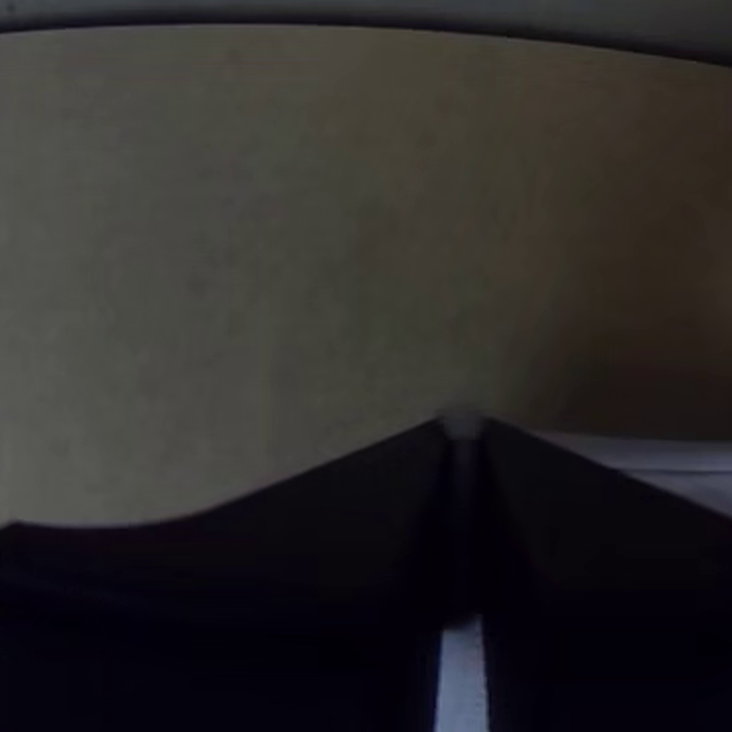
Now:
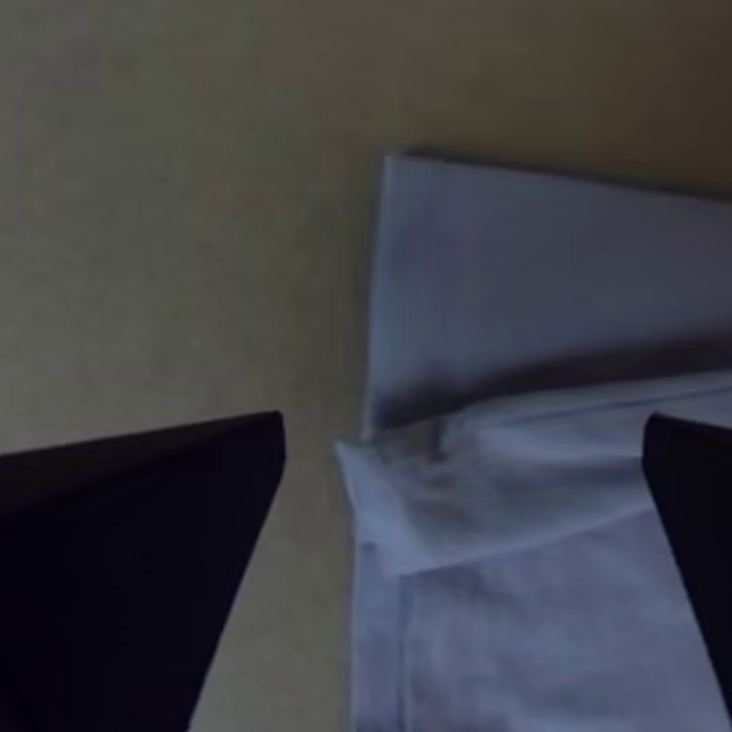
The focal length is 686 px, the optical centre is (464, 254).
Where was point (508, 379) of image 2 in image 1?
out of view
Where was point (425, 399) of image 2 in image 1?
out of view
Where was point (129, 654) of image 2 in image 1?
on the gripper
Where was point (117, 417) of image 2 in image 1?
out of view
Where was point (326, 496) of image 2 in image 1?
out of view
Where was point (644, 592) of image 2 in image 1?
out of view
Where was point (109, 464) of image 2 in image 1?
on the gripper
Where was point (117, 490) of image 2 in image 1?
on the gripper
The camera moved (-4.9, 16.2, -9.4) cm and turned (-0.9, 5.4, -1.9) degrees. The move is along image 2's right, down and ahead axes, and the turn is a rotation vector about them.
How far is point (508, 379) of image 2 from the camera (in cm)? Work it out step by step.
Same point in image 1: out of view, so can't triangulate
Depth by eye ≈ 19.5 cm
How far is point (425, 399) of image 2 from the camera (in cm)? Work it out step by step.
Same point in image 1: out of view, so can't triangulate
Depth by eye ≈ 18.8 cm
